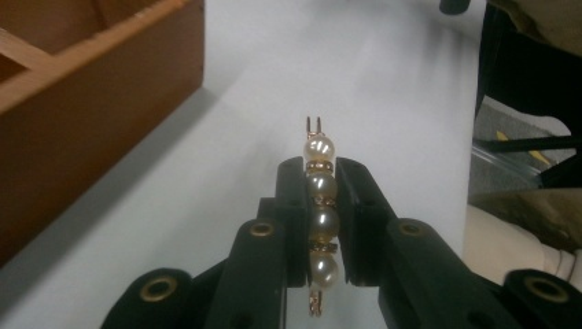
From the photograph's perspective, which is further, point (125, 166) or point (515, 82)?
point (515, 82)

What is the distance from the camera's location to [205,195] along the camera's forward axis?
12.9 cm

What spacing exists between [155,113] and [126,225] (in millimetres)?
51

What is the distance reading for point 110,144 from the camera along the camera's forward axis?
11.5cm

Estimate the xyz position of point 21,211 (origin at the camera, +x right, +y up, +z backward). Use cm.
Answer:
(-8.4, -1.5, -9.2)

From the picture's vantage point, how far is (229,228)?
0.124 metres

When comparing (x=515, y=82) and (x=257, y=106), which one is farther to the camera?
(x=515, y=82)

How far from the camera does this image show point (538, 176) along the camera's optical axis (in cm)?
111.5

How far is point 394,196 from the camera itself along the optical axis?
154 millimetres

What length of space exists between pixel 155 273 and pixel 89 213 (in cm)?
7.1

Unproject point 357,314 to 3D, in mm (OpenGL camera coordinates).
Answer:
(27, -60, -119)

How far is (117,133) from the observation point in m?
0.116

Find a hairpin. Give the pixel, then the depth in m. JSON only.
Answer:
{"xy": [320, 206], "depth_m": 0.090}

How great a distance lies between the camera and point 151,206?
0.120 metres

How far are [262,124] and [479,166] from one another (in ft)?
3.900

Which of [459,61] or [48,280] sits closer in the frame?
[48,280]

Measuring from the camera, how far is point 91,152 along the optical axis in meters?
0.108

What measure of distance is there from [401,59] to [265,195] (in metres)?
0.165
